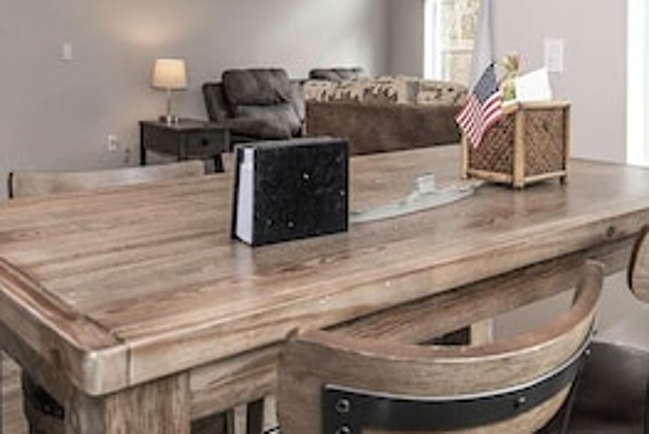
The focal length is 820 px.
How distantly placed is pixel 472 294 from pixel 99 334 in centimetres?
63

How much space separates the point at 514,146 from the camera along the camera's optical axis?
1.75 m

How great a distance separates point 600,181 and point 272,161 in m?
0.97

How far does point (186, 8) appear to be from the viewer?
6.56 m

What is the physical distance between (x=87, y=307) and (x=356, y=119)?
382cm

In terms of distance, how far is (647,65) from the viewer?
2.75m

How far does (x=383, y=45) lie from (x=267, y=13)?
1.48 metres

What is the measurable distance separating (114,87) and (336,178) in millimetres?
5227

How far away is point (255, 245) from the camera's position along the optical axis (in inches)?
47.6

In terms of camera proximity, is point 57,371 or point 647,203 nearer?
point 57,371

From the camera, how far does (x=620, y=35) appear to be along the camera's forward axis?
2693 millimetres

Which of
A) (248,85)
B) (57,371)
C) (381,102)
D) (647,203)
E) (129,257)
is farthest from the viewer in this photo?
(248,85)

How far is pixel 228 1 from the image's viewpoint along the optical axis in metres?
6.85

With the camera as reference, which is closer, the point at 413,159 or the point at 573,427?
the point at 573,427

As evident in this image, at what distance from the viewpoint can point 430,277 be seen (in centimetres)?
115

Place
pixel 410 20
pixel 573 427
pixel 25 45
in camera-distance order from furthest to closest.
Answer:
pixel 410 20 > pixel 25 45 > pixel 573 427

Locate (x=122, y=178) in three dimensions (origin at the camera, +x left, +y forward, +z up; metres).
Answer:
(0.46, 1.83, 0.09)

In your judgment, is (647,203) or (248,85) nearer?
(647,203)

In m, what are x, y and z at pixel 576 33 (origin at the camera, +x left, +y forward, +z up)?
(-0.82, 2.80, 0.61)

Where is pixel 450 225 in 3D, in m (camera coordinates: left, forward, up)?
(-0.20, 1.40, -0.01)

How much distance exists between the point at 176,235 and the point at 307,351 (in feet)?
1.60

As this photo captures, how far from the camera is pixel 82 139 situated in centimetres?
604

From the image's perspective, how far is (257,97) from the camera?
6.71m
